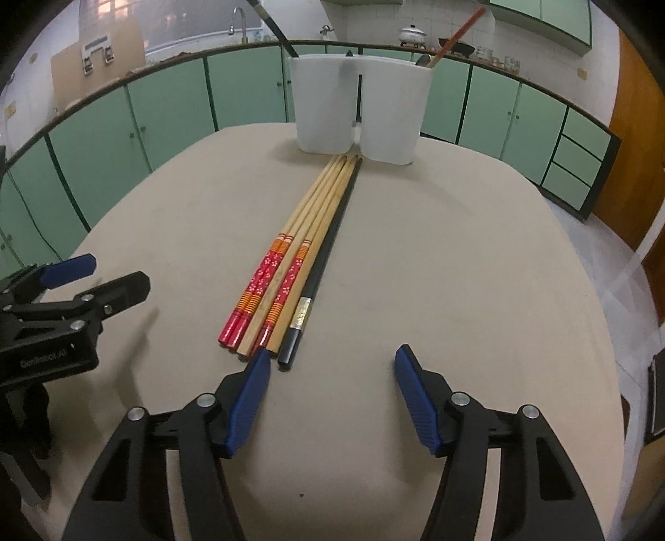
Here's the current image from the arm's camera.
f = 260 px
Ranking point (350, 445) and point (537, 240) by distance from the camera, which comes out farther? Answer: Point (537, 240)
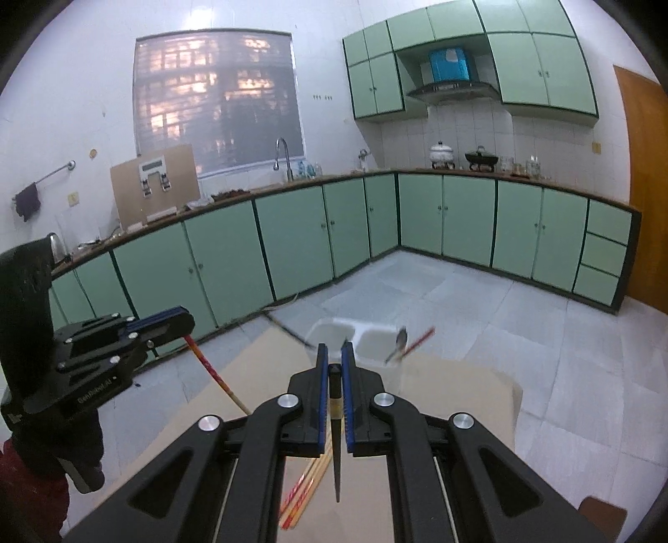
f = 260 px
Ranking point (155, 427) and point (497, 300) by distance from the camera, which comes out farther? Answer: Point (497, 300)
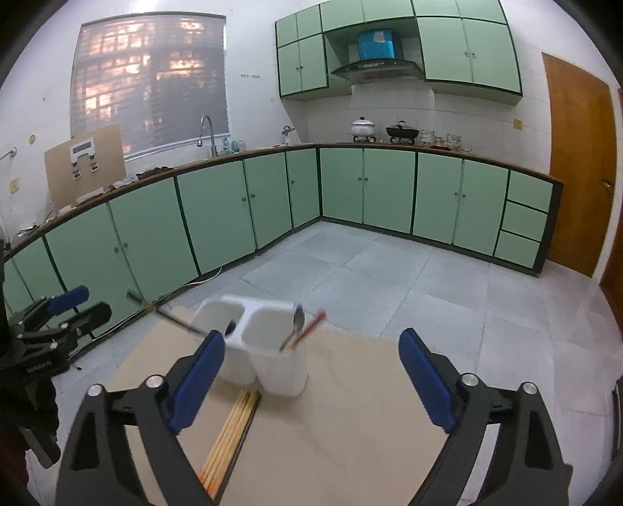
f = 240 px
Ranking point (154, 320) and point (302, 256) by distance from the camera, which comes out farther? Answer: Point (302, 256)
